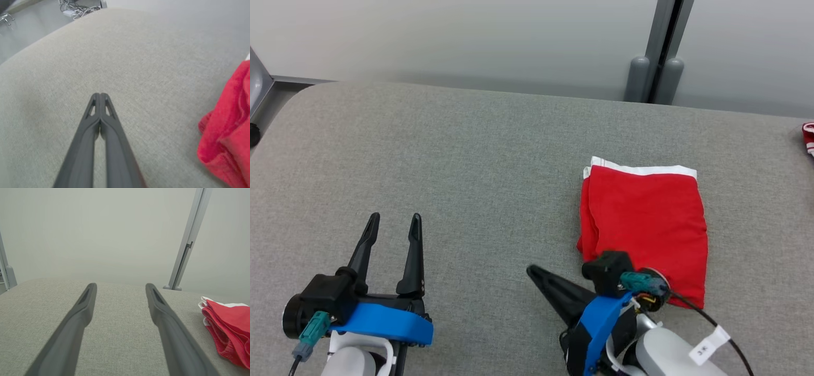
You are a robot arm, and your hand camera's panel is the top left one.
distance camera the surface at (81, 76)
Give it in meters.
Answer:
approx. 0.250 m
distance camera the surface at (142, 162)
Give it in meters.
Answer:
approx. 0.156 m
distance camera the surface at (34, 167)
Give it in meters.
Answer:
approx. 0.169 m
